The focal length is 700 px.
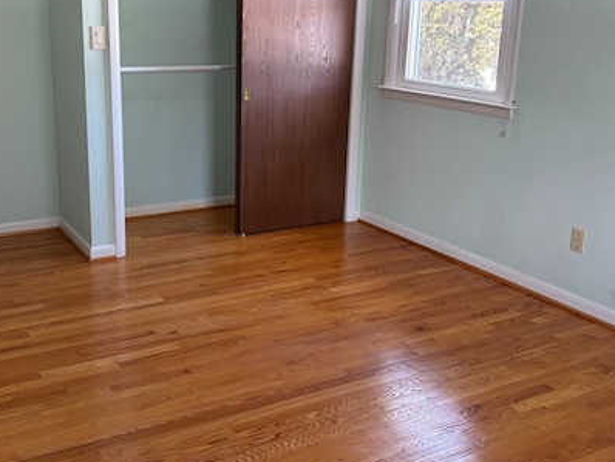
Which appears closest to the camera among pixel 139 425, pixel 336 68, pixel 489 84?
pixel 139 425

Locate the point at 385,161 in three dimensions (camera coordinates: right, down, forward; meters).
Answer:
(0.50, -0.45, 4.60)

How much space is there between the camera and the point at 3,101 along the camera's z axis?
4078 millimetres

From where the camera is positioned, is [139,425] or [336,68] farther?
[336,68]

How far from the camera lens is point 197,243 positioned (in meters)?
4.33

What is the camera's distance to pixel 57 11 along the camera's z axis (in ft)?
12.9

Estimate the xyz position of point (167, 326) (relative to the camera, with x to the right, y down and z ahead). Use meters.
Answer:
(-0.63, 0.43, 3.17)

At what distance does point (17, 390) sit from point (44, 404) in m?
0.16

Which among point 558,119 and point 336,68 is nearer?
point 558,119

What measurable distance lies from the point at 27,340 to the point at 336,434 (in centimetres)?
141

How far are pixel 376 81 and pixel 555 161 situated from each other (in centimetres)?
142

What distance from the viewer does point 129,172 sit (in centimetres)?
471

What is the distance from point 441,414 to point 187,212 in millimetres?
2814

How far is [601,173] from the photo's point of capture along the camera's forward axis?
331cm

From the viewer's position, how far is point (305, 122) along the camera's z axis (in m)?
4.49

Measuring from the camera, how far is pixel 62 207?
4402mm

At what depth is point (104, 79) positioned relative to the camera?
3665 mm

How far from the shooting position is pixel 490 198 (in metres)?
3.90

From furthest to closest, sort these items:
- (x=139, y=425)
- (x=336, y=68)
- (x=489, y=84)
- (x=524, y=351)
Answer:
1. (x=336, y=68)
2. (x=489, y=84)
3. (x=524, y=351)
4. (x=139, y=425)

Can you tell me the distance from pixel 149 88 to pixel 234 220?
1.06 meters

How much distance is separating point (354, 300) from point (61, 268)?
1.62 metres

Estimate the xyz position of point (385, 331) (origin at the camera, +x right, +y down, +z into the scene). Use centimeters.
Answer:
(35, 45, 325)

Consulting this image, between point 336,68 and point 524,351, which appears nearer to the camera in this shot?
point 524,351
